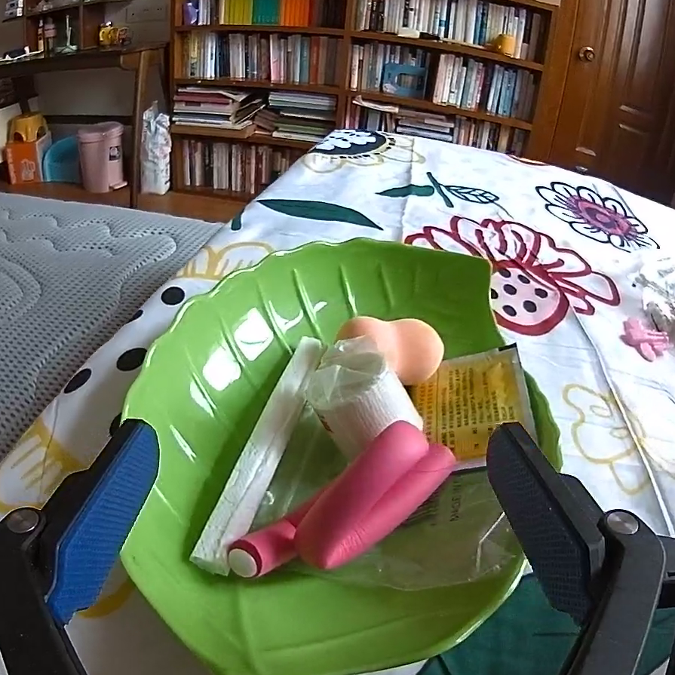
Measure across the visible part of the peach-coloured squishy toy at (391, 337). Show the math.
Physical size ~ 4.7 cm
Edge pixels: (361, 316), (437, 369)
Apparent size = sqrt((437 - 361)**2 + (369 - 316)**2) = 93 px
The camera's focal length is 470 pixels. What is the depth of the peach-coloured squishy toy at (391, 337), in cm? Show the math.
Depth = focal length * physical size / apparent size = 470 * 4.7 / 93 = 23.8 cm
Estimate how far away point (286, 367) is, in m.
0.22
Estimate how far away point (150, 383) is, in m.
0.18
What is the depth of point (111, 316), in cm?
76.0
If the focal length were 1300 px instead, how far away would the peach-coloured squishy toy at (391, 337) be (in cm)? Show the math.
Depth = focal length * physical size / apparent size = 1300 * 4.7 / 93 = 65.7 cm
